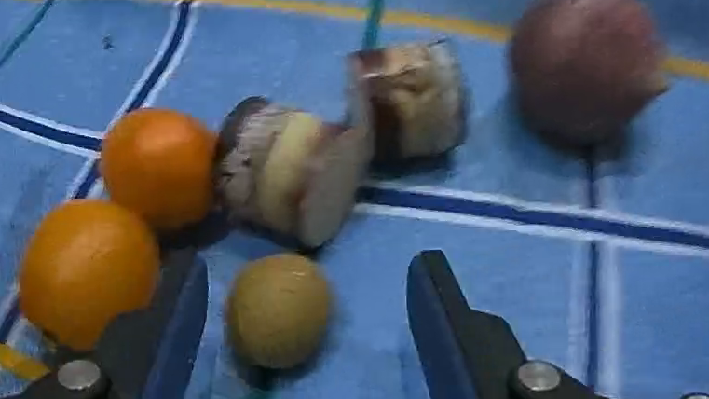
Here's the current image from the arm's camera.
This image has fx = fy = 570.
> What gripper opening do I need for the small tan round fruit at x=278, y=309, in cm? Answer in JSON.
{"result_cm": 2.4}
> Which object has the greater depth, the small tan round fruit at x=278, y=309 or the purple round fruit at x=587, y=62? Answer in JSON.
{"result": "purple round fruit"}
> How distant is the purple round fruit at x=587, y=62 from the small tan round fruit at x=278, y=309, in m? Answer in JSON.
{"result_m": 0.104}
